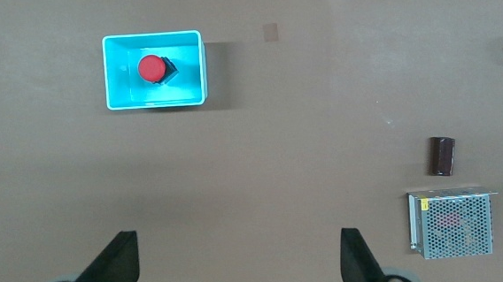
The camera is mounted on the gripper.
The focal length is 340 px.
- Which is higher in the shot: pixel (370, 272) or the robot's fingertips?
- The robot's fingertips are higher in the shot.
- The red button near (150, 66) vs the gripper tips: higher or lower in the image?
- The red button near (150, 66) is higher in the image.
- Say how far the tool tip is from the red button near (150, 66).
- Around 37.0cm, I'd say.
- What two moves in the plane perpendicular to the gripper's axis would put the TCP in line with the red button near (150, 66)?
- It's 14.8cm to the left and 9.2cm up.
